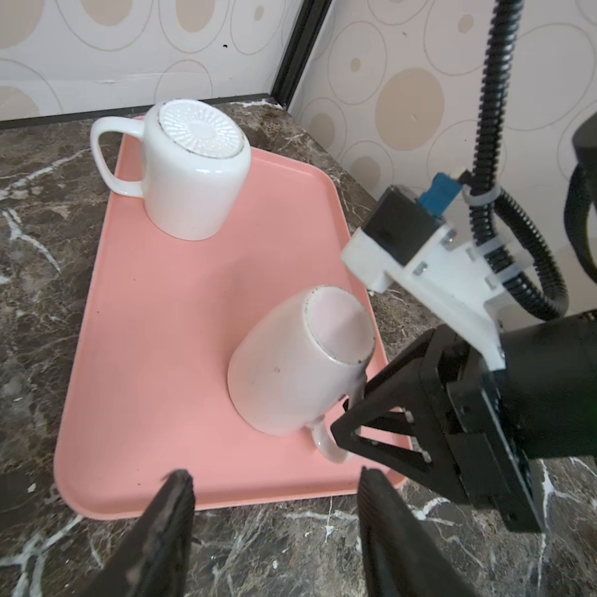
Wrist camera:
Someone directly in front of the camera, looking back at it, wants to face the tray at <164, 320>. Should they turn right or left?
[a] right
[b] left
[a] right
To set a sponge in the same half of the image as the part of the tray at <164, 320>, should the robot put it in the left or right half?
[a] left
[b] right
[a] left
